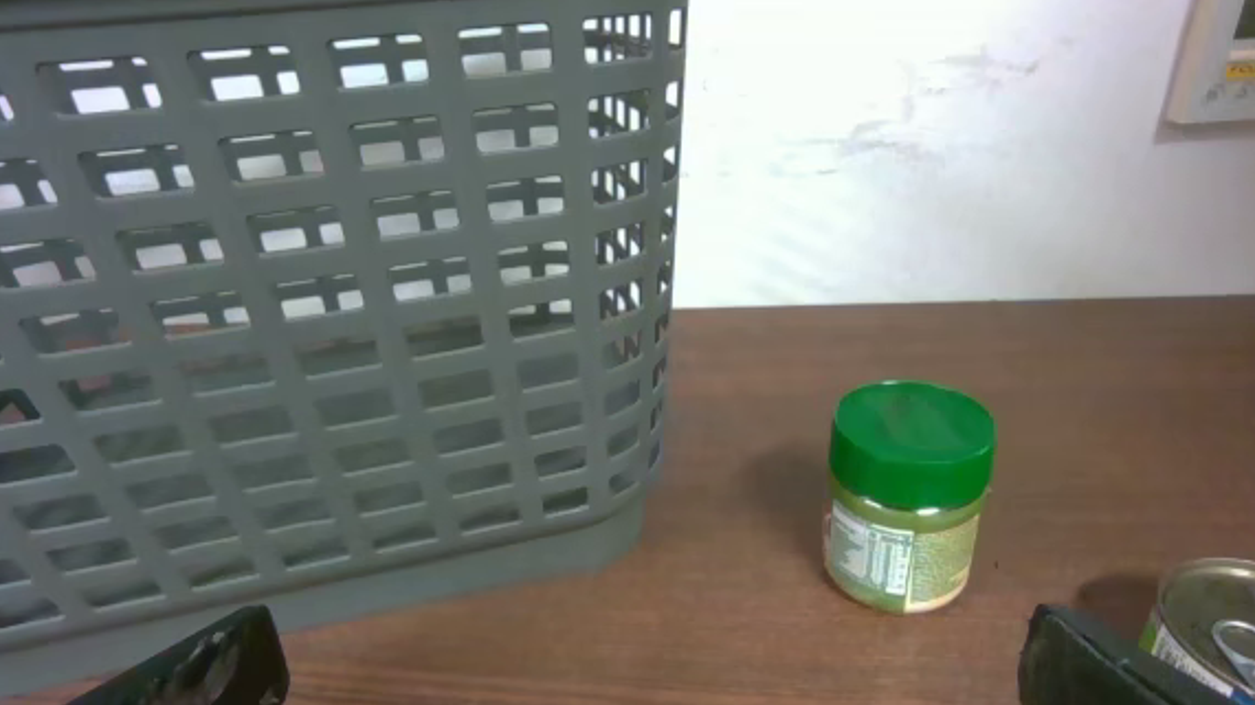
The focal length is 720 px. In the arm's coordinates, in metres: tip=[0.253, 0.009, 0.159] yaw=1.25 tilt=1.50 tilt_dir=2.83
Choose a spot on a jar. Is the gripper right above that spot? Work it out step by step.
Jar: at (906, 495)
Where the gripper would land: below the picture
Offset right in the picture ≈ 0.092 m
Offset up in the picture ≈ 0.162 m
Picture right, in the arm's axes = (cos(yaw), sin(yaw)) = (cos(1.25), sin(1.25)) = (0.315, 0.949)
Picture up, in the arm's axes = (-sin(yaw), cos(yaw)) = (-0.949, 0.315)
Move = offset right · picture right + offset up · picture up = 0.092 · (0.315, 0.949) + 0.162 · (-0.949, 0.315) = (-0.125, 0.138) m
New position = tip + move = (0.253, 0.009) + (-0.125, 0.138) = (0.128, 0.147) m
Distance to move = √((-0.125)² + 0.138²) = 0.186 m
Lined up (within 0.02 m)? 0.186 ≥ 0.02, so no
